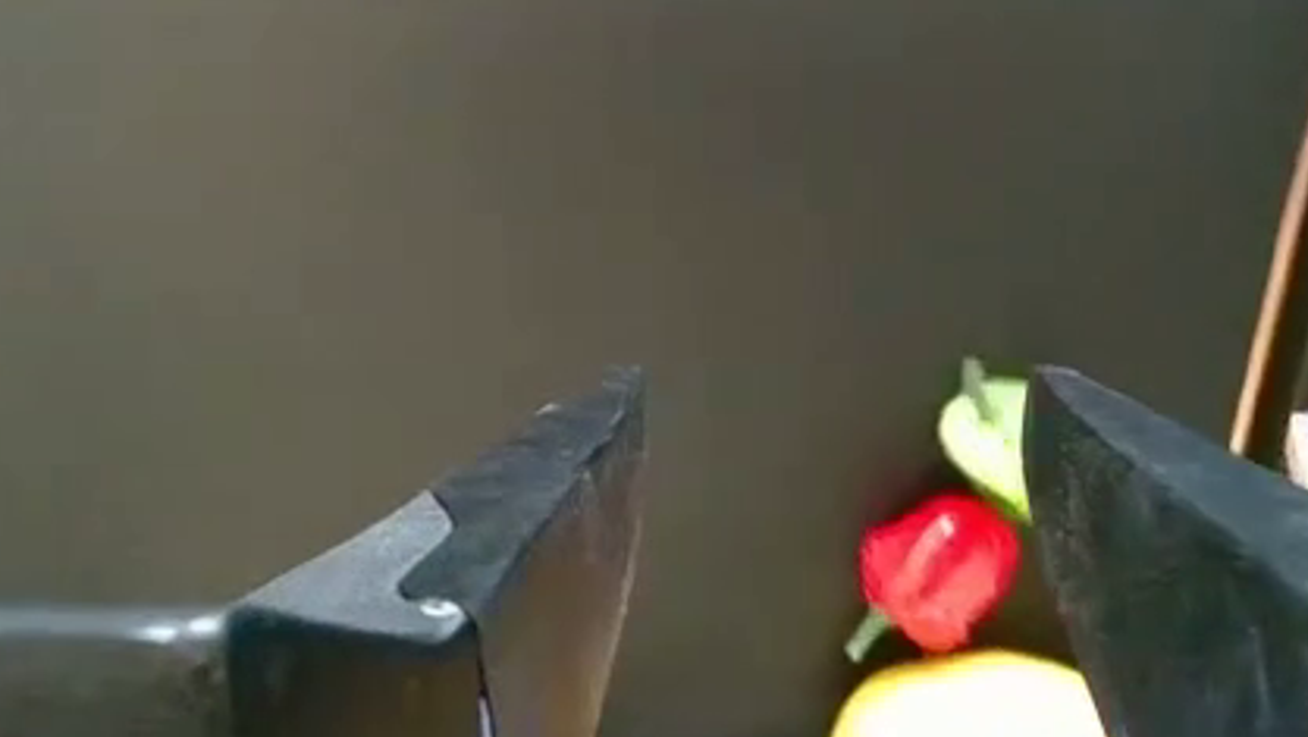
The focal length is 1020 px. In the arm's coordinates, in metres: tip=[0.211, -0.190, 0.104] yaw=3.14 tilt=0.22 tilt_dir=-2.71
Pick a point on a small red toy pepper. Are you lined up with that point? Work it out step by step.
Small red toy pepper: at (942, 553)
Where the gripper would land: (654, 196)
Offset right in the image ≈ 0.064 m
Offset up in the image ≈ -0.087 m
Image right, in the arm's axes = (cos(yaw), sin(yaw)) = (cos(3.14), sin(3.14)) = (-1.000, 0.002)
Image up, in the arm's axes = (-sin(yaw), cos(yaw)) = (-0.002, -1.000)
Move = offset right * image right + offset up * image up = 0.064 * (-1.000, 0.002) + (-0.087) * (-0.002, -1.000) = (-0.064, 0.087) m
New position = tip + move = (0.211, -0.190) + (-0.064, 0.087) = (0.147, -0.103) m
Distance to move = sqrt((-0.064)^2 + 0.087^2) = 0.108 m
Lined up (within 0.02 m)? 0.108 >= 0.02, so no
